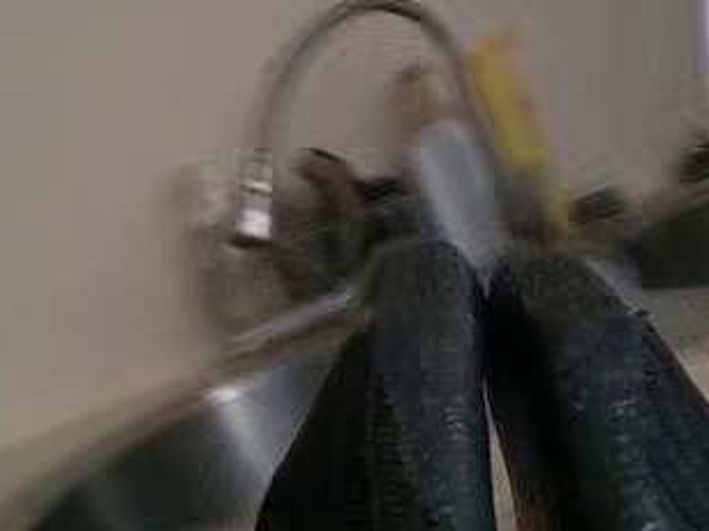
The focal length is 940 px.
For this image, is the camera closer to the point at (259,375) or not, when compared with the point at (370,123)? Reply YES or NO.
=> YES
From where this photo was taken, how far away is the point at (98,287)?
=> 0.850 m
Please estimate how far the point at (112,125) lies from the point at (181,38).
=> 0.099 m
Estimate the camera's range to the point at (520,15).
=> 0.832 m
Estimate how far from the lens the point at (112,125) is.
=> 0.844 m
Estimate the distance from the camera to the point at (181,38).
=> 0.838 m
